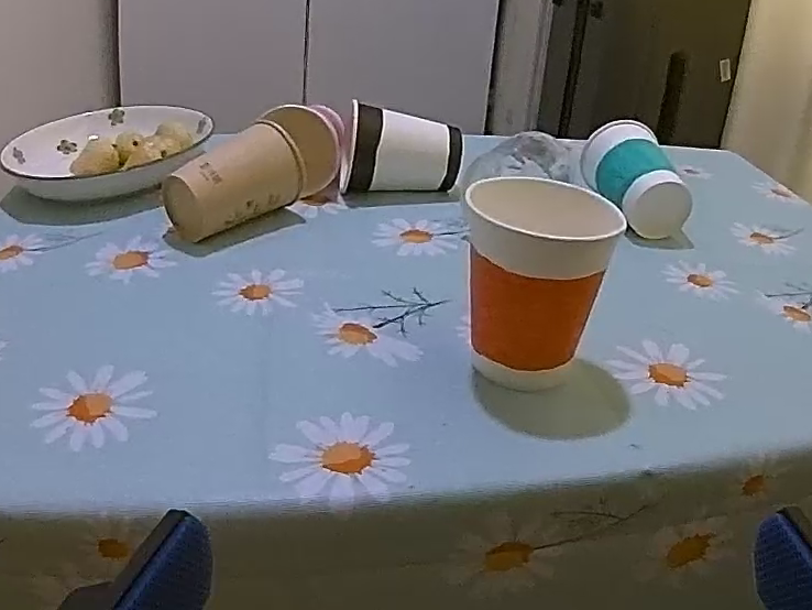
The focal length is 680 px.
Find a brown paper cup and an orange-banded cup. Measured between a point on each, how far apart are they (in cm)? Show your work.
Brown paper cup: pixel (254, 170), depth ≈ 44.9 cm
Orange-banded cup: pixel (541, 240), depth ≈ 29.5 cm
Offset across the image ≈ 20.0 cm
Depth offset = 44.9 - 29.5 = 15.4 cm
Straight-line distance = √(offset across the image² + depth offset²) = √(20.0² + 15.4²) = 25.2 cm
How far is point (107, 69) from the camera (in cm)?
149.4
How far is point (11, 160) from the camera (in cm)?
48.7
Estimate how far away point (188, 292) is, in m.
0.392
